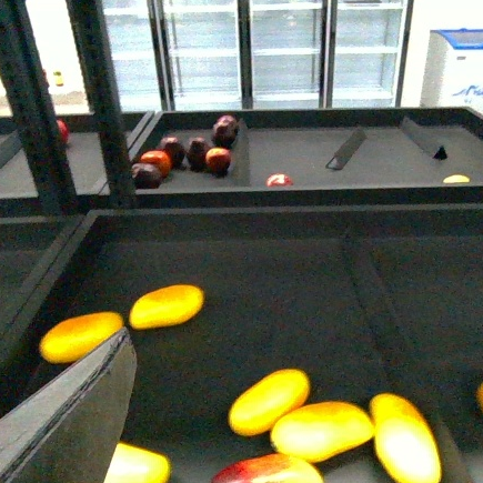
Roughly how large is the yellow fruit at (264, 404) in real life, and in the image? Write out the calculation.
Actual size: about 11.7 cm
Endpoints: (232, 429), (304, 374)
Apparent size = sqrt((304 - 232)^2 + (429 - 374)^2) = 91 px
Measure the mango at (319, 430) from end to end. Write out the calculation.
Actual size: about 11.8 cm
Endpoints: (275, 449), (364, 412)
Apparent size = sqrt((364 - 275)^2 + (449 - 412)^2) = 96 px
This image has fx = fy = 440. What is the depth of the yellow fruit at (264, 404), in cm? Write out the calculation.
Depth = focal length * actual size / apparent size = 440 * 11.7 / 91 = 56.6 cm
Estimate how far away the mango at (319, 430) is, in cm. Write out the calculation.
Depth = focal length * actual size / apparent size = 440 * 11.8 / 96 = 54.1 cm
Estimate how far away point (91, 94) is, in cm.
87.3
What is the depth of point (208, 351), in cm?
68.4
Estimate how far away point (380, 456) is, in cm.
50.2
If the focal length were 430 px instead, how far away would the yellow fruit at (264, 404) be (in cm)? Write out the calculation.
Depth = focal length * actual size / apparent size = 430 * 11.7 / 91 = 55.3 cm
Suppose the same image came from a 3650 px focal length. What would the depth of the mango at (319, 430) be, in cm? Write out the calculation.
Depth = focal length * actual size / apparent size = 3650 * 11.8 / 96 = 448.6 cm
